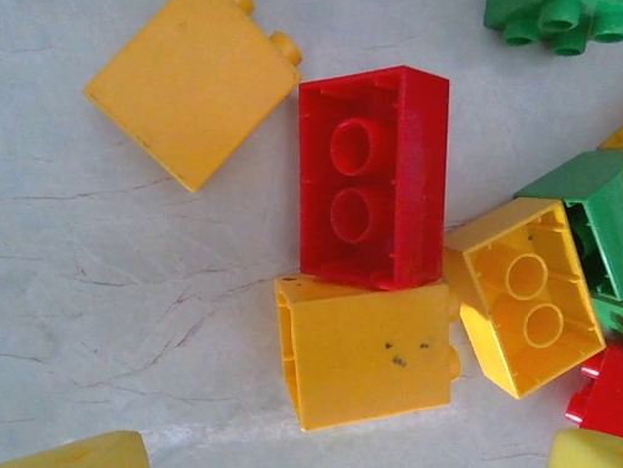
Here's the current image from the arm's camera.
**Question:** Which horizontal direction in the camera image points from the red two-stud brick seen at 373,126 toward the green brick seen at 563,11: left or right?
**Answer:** Right

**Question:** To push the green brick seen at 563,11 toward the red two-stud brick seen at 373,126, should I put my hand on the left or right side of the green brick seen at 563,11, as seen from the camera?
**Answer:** Right

